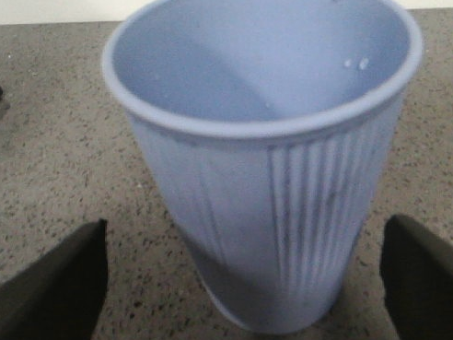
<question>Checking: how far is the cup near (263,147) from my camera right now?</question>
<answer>roughly 9.7 cm</answer>
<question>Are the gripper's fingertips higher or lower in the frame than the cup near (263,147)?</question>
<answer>lower</answer>
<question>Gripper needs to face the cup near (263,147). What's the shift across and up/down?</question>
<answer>0.3 cm right; 3.3 cm up</answer>
